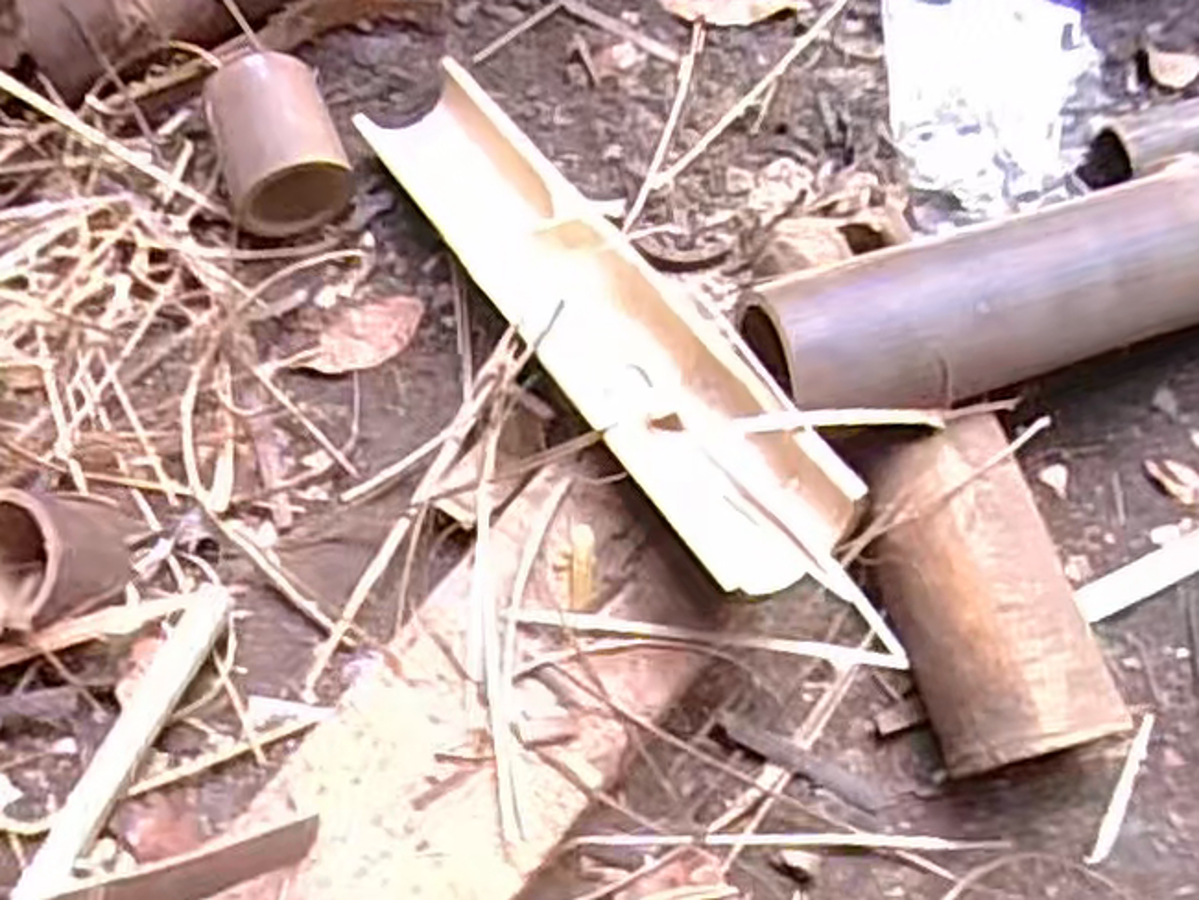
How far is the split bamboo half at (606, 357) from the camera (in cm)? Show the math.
Opposite edges: (363, 114), (780, 590)
Real span ≈ 31.6 cm
Apparent span = sqrt((780 - 363)^2 + (590 - 114)^2) = 633 px
Focal length ≈ 1210 px
Depth = focal length * real span / apparent span = 1210 * 31.6 / 633 = 60.4 cm
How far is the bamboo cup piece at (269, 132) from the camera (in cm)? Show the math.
Opposite edges: (251, 51), (304, 231)
Real span ≈ 10.6 cm
Apparent span = sqrt((304 - 251)^2 + (231 - 51)^2) = 188 px
Depth = focal length * real span / apparent span = 1210 * 10.6 / 188 = 68.2 cm
